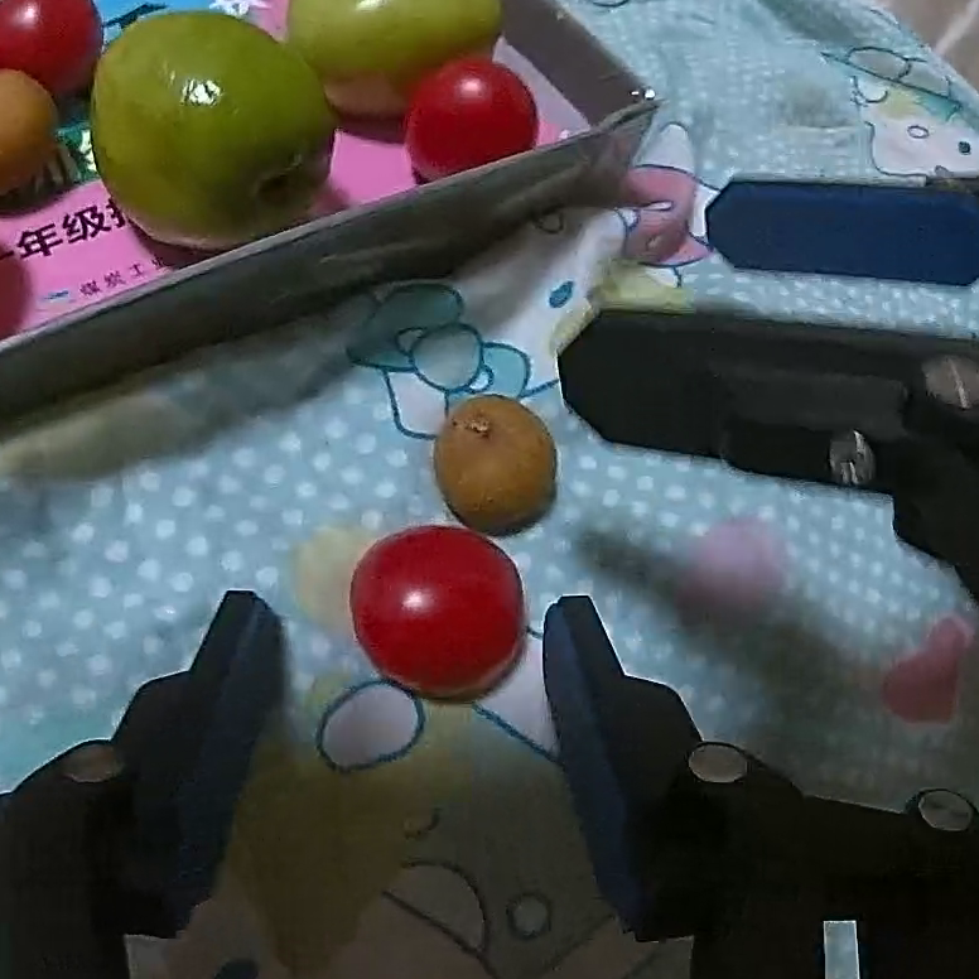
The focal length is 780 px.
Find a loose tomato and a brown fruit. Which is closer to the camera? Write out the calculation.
Loose tomato: at (435, 612), depth ≈ 11.8 cm
Brown fruit: at (496, 463), depth ≈ 14.0 cm
Depths: 11.8 < 14.0
Closer to the camera: loose tomato
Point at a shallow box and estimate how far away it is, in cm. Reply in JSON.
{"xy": [231, 290], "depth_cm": 12.0}
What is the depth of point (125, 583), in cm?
11.8
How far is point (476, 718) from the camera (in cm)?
12.6
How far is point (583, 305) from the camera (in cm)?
16.3
